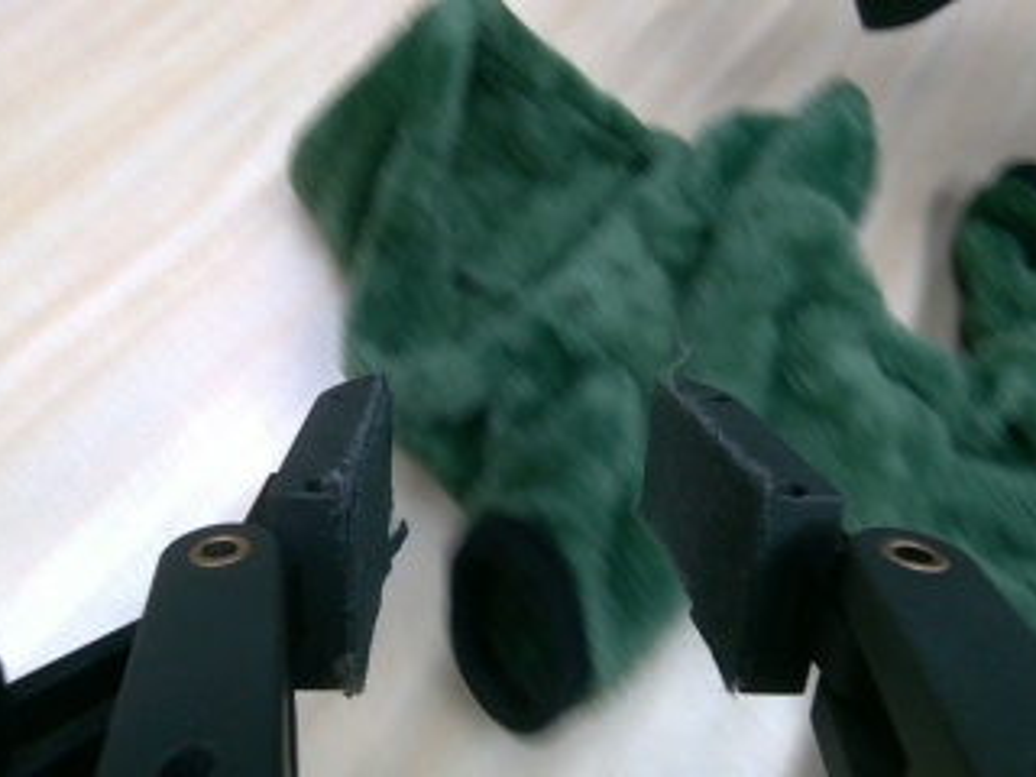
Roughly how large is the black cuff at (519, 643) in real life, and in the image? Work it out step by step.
True size ~ 4.4 cm
Endpoints: (495, 517), (537, 730)
Size in pixels = sqrt((537 - 495)**2 + (730 - 517)**2) = 217 px
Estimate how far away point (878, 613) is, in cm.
6.2
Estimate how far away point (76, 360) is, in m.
0.193
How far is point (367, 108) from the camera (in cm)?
19.1
